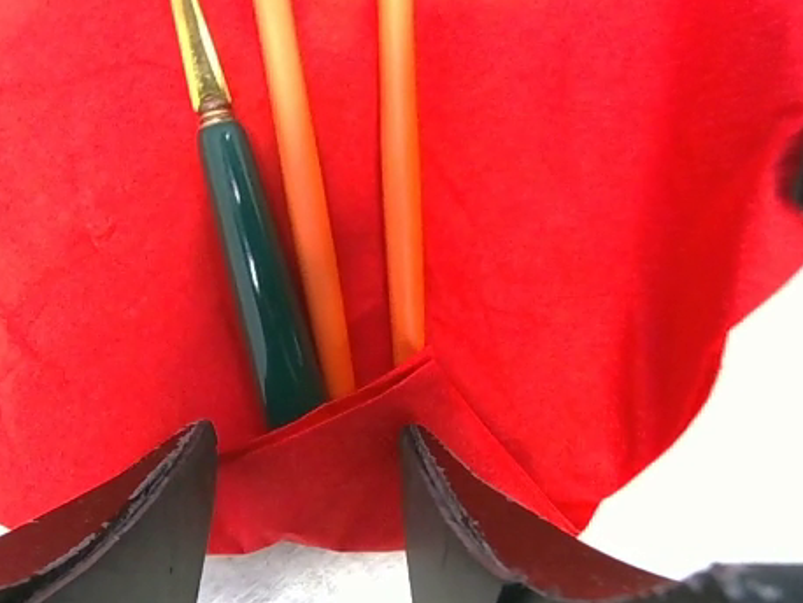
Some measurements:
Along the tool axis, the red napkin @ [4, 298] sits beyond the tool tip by 1.9 cm.
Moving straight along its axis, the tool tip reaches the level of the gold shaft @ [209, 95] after 5.0 cm.
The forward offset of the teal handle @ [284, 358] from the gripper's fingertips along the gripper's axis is 1.3 cm.
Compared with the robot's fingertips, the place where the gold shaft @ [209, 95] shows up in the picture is higher.
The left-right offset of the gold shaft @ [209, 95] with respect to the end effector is 2.1 cm left.
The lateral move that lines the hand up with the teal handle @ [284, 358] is 0.6 cm left.
